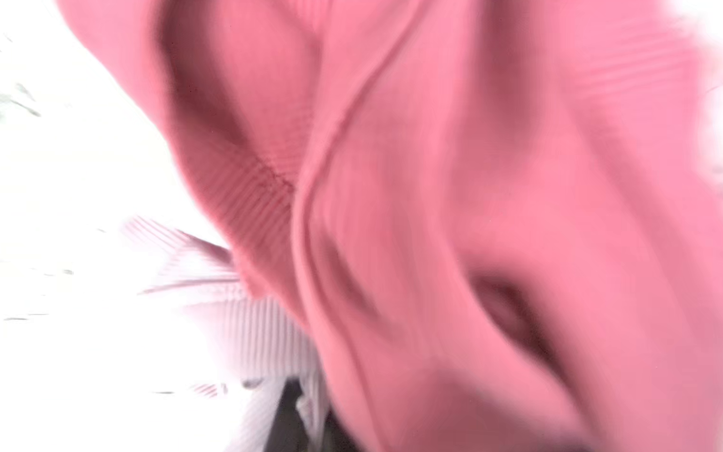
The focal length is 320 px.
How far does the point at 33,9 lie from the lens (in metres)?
0.154

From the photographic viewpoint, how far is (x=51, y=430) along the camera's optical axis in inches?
5.37

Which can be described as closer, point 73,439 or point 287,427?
point 287,427

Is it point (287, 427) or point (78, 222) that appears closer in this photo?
point (287, 427)

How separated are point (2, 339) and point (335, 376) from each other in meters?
0.175

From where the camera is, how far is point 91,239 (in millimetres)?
148

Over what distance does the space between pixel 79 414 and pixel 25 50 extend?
18.6 centimetres

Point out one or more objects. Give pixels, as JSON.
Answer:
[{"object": "rose garment", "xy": [467, 173]}, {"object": "pale cloth", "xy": [249, 332]}]

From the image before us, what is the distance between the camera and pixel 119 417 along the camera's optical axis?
142mm

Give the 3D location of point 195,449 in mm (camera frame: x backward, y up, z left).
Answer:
(-148, -97, 79)

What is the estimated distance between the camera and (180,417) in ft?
0.484

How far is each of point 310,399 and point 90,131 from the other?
0.579ft

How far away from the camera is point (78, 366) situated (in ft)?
0.463

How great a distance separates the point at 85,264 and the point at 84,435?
74mm

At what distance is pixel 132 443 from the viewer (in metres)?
0.143

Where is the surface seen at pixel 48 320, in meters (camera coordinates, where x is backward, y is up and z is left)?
(-0.140, -0.044, 0.153)

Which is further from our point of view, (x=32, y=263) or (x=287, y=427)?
(x=32, y=263)

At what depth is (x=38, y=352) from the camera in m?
0.138
